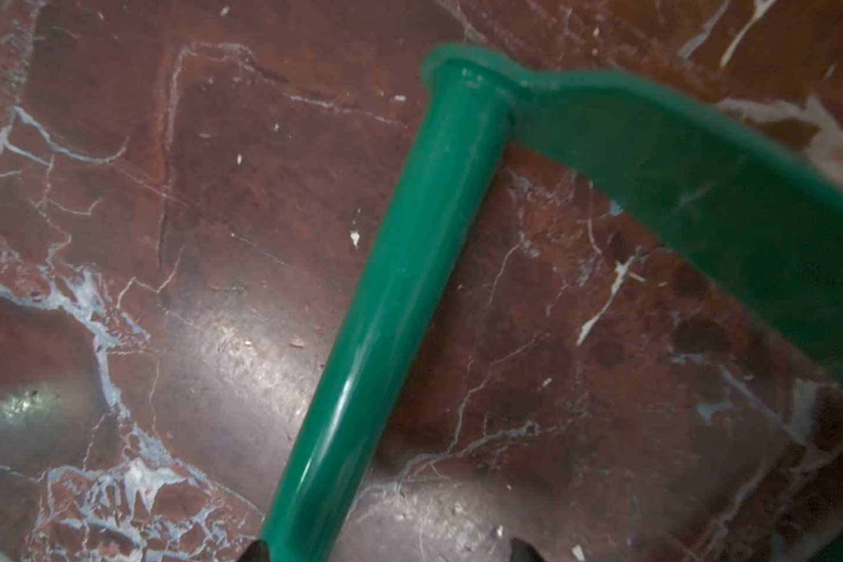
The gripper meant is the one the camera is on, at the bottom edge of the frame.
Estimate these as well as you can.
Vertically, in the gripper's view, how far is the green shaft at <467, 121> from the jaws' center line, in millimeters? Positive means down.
-88

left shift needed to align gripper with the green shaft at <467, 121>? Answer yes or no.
no

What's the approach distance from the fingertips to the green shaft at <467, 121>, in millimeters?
40

